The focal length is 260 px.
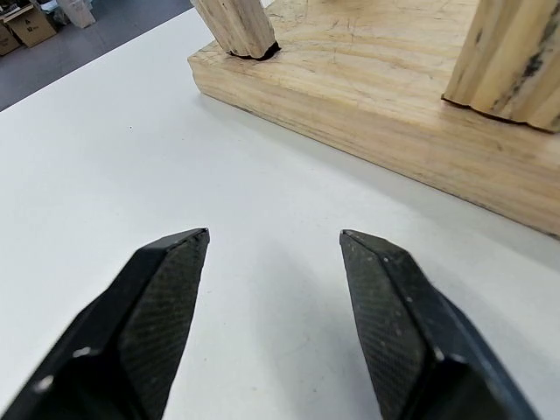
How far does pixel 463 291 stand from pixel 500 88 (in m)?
0.072

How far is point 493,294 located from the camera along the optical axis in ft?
0.310

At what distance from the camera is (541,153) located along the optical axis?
0.088 meters

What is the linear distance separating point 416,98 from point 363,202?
51 millimetres

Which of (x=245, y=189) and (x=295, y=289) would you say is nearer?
(x=295, y=289)

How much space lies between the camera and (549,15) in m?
0.068

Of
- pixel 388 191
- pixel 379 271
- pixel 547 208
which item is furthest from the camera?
pixel 388 191

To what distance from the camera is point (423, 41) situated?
0.144m

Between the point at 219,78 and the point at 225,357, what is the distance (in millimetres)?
181

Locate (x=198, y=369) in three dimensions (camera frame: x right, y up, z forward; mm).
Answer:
(-32, -57, 104)

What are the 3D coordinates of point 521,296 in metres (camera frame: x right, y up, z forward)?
(0.084, -0.025, 0.092)

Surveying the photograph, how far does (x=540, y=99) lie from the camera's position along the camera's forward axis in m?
0.085

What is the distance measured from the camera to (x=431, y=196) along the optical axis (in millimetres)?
121

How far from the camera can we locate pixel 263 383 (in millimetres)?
96

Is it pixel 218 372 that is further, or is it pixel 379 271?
pixel 218 372

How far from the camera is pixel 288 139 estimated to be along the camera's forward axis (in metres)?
0.168

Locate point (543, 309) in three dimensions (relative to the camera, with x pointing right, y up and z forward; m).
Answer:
(0.089, -0.029, 0.089)

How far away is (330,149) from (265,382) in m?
0.121

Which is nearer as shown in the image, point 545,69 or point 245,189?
point 545,69

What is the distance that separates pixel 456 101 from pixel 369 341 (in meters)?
0.099

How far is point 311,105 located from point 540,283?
0.407ft

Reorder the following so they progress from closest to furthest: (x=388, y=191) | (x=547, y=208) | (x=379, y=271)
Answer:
(x=379, y=271) < (x=547, y=208) < (x=388, y=191)

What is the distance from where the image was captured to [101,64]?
1.058 ft
